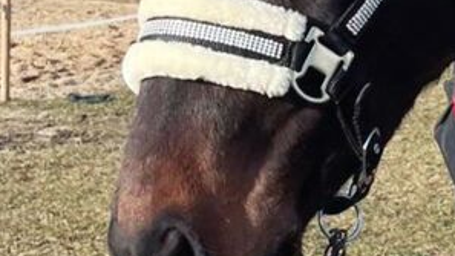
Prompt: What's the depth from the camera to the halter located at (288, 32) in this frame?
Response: approx. 1.291m

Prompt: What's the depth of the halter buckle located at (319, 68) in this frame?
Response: approx. 1.307m

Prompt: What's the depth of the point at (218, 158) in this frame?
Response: approx. 1.266m

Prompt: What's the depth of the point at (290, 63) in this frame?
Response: approx. 1.294m

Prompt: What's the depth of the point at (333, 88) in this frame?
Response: approx. 1.317m

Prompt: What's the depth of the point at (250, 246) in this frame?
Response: approx. 1.273m

